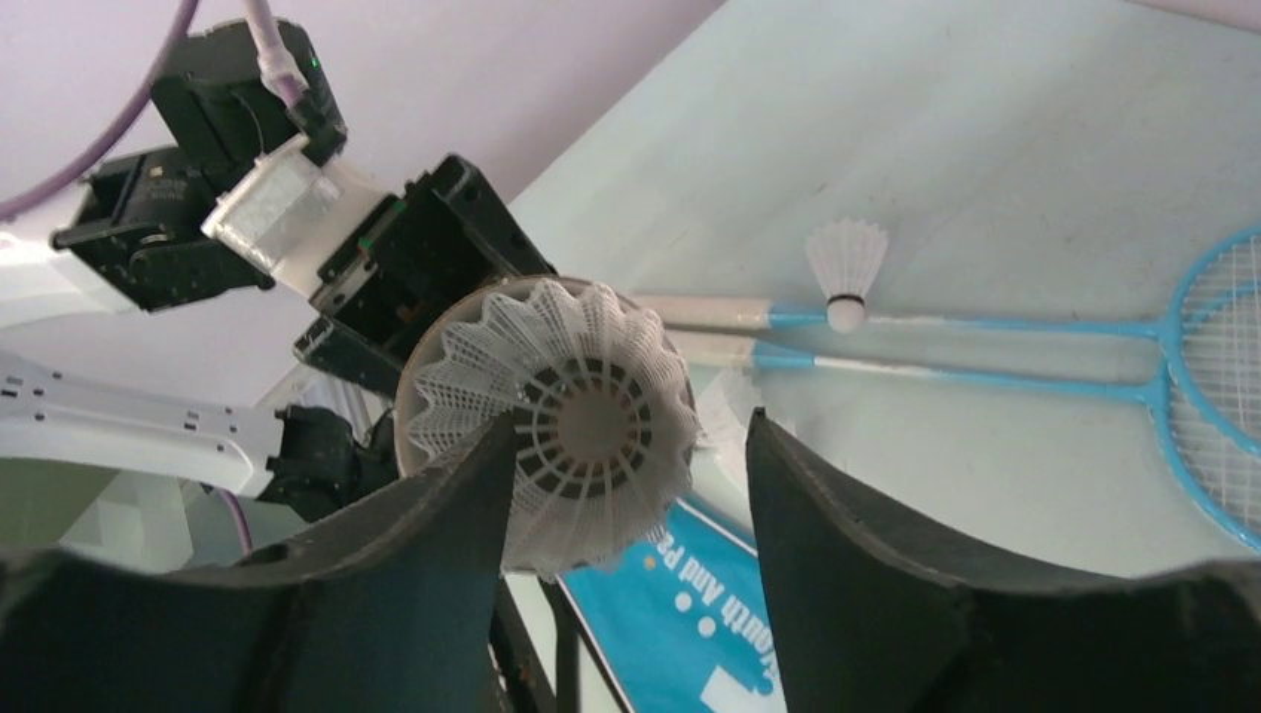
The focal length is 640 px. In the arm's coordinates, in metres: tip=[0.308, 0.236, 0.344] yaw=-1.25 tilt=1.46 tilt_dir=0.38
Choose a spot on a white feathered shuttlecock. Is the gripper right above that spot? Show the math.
White feathered shuttlecock: pixel (846, 245)
Going straight down, the gripper lands at: (630, 431)
Error right in the picture ≈ 0.038 m
Error up in the picture ≈ 0.251 m
Picture right, in the arm's axes = (cos(yaw), sin(yaw)) = (cos(-1.25), sin(-1.25)) = (0.315, -0.949)
Picture up, in the arm's axes = (-sin(yaw), cos(yaw)) = (0.949, 0.315)
Move = error right × picture right + error up × picture up = 0.038 × (0.315, -0.949) + 0.251 × (0.949, 0.315) = (0.250, 0.043) m
Target = tip + move = (0.308, 0.236) + (0.250, 0.043) = (0.558, 0.279) m
Distance to move = √(0.250² + 0.043²) = 0.254 m
Lined up (within 0.02 m)? 0.254 ≥ 0.02, so no
